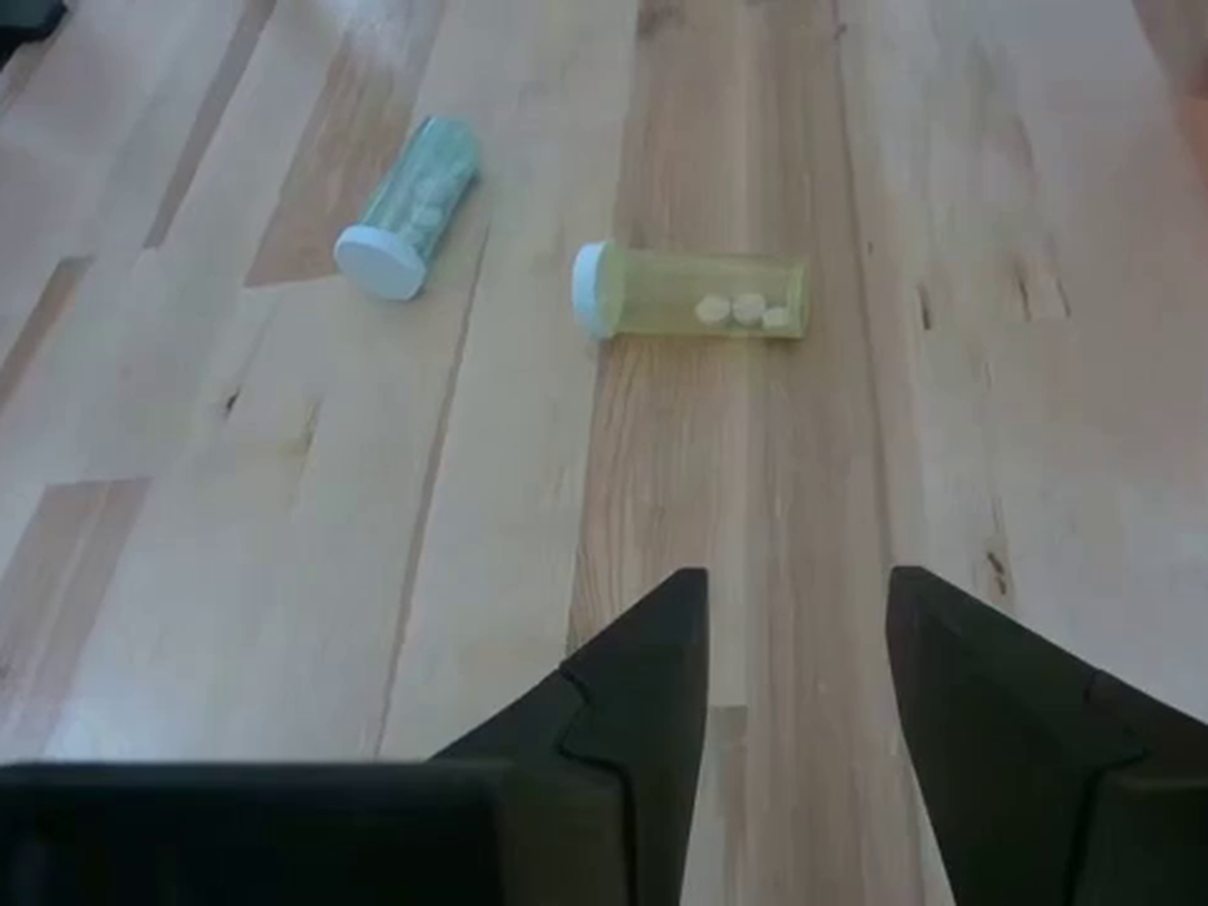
teleop here, will the pale teal bottle at pixel (406,207) fit between the pads at 2 inches open? Write 1 for yes and 0 for no.
1
Range to the yellowish bottle at pixel (688,288), in inches?
about 9.4 inches
Measure the yellowish bottle at pixel (688,288) for me, longest side. (Unit: inches)
about 2.5 inches
